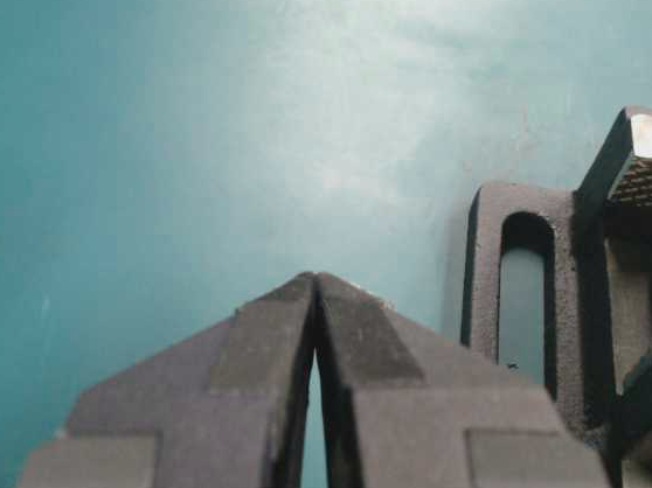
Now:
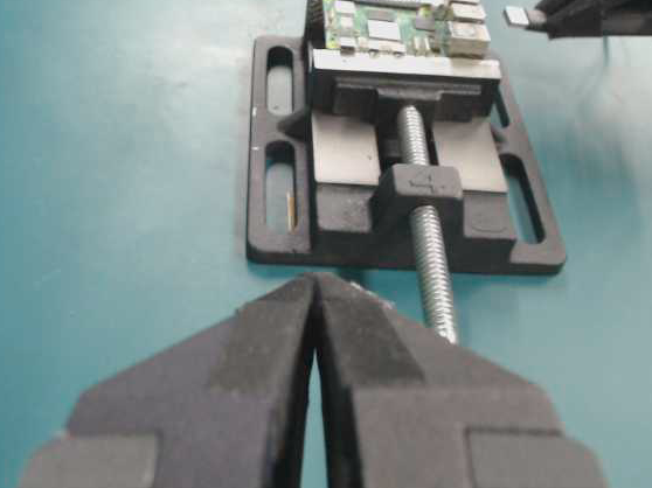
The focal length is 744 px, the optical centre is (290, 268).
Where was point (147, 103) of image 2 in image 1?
hidden
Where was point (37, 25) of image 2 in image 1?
[88, 117]
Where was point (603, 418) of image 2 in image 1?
out of view
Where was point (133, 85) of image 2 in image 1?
[235, 278]
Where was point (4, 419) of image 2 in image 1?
out of view
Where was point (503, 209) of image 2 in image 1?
out of view
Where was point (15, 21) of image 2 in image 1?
[51, 107]
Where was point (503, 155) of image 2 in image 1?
out of view
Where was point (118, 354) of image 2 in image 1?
out of view
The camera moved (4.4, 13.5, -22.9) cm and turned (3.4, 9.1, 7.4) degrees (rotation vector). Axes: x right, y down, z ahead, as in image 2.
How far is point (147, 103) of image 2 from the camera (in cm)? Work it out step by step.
In image 1: hidden, so can't triangulate
Estimated depth ≈ 45.0 cm
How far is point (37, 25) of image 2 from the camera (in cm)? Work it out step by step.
In image 1: (88, 117)
Lens distortion: small
Without the rotation = (88, 117) rotated by (-3.4, -9.1, -7.4) degrees = (-59, 191)
Parallax in y = 191 - 25 = 166 px
Pixels from centre = 191 - 268 = -77 px
Depth = (focal length * move down - pixels from centre * move ahead) / parallax = (744 * 13.5 - (-77) * (-22.9)) / 166 = (10044 - 1763.3) / 166 = 8280.7 / 166 = 49.9 cm
